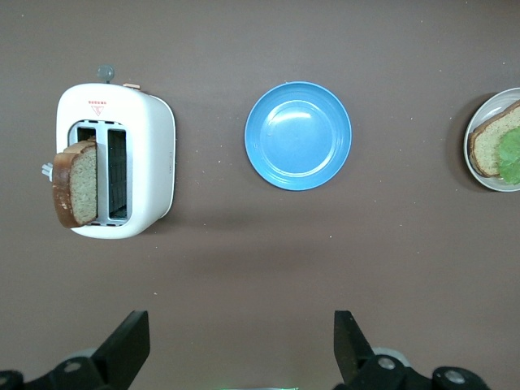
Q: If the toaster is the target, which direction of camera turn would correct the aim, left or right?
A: Left.
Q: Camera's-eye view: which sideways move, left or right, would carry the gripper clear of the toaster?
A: Right.
